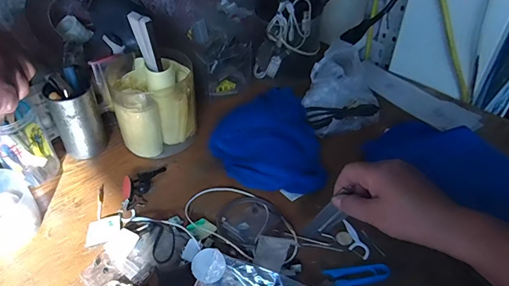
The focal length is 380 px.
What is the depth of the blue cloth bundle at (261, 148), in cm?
56.7
